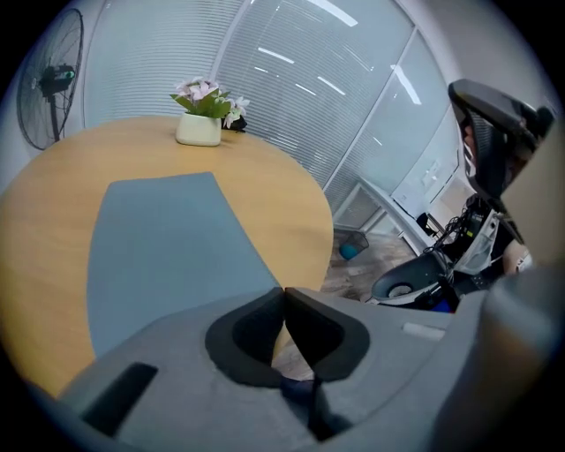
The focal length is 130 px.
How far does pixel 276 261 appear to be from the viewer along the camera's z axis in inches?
5.62

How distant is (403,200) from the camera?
3.534 feet

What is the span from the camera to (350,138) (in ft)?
3.07

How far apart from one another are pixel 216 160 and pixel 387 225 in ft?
8.99

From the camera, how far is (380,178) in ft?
4.32

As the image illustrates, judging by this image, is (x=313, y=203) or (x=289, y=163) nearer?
(x=313, y=203)

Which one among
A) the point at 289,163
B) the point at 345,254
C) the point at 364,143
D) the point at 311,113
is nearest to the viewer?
the point at 289,163

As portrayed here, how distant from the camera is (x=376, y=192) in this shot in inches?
39.77

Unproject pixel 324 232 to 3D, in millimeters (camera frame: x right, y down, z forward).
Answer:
(74, 18, 227)

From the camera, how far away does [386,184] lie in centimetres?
139.8

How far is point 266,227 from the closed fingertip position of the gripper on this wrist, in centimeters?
8.7

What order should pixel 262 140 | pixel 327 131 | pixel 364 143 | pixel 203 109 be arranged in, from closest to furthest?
pixel 203 109 < pixel 262 140 < pixel 327 131 < pixel 364 143

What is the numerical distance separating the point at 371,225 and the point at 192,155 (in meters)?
2.29

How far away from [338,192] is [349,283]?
3.120 ft

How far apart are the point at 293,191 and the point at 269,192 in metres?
0.07

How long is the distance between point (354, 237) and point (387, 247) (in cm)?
128.3

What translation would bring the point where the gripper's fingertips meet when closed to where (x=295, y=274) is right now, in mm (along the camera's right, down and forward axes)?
(7, 4, 30)

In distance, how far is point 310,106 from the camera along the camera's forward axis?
727 mm

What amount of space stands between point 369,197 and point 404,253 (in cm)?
198.0

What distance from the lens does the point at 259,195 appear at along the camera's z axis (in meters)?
0.23

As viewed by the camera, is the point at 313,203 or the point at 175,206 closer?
the point at 175,206

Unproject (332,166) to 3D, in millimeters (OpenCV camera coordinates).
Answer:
(454, -507, 1107)

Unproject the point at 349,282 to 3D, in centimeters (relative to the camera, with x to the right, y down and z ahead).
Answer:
(67.1, 60.6, 118.2)

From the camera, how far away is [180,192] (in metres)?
0.15

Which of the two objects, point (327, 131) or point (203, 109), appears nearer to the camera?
point (203, 109)

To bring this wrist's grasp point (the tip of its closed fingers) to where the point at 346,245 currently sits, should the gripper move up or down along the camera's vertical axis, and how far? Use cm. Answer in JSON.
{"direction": "down", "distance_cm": 21.3}

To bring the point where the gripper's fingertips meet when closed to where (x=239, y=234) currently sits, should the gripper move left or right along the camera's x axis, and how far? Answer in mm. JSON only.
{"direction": "left", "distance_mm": 55}
